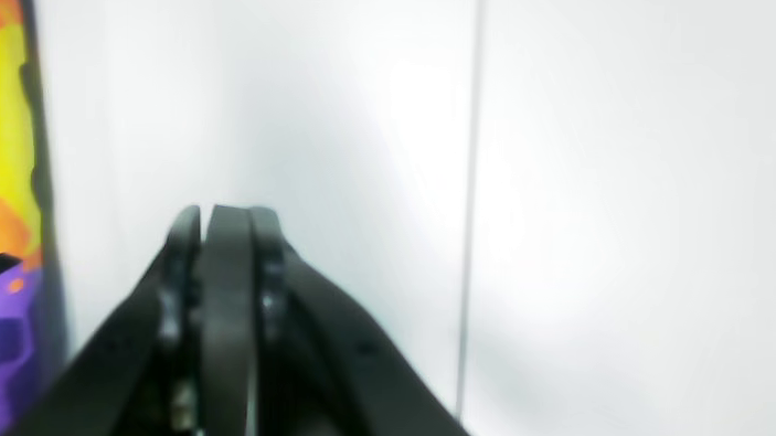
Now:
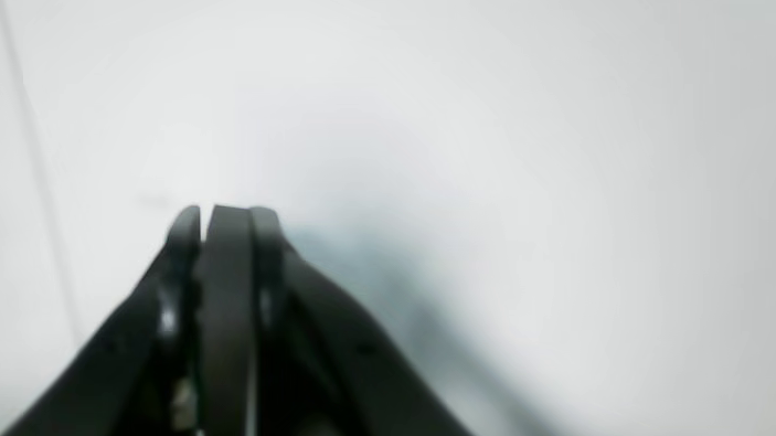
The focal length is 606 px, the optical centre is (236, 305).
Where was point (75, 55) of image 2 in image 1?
[532, 305]
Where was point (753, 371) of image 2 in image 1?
out of view
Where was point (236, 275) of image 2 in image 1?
on the gripper
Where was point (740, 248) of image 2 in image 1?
out of view
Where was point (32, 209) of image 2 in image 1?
out of view
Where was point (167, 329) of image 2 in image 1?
on the gripper
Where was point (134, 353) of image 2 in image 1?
on the gripper
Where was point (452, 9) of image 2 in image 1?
out of view
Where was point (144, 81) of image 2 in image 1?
[603, 366]
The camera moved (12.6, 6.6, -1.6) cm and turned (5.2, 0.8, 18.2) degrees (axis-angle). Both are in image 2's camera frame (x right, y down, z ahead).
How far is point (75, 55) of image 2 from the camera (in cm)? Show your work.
Same point in image 1: (532, 305)
Lens distortion: small
Corrected for the turn = (532, 305) rotated by (-5.2, -0.8, -18.2) degrees = (515, 269)
Shift in x = 515 − 75 = 440 px
Pixels from centre = 515 − 236 = 279 px
Depth = (focal length × move right − pixels from centre × move ahead) / shift = (606 × 12.6 − 279 × (-1.6)) / 440 = (7635.6 − (-446.4)) / 440 = 8082 / 440 = 18.4 cm
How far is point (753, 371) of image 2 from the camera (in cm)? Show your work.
Same point in image 1: out of view, so can't triangulate
Depth by eye ≈ 14.5 cm
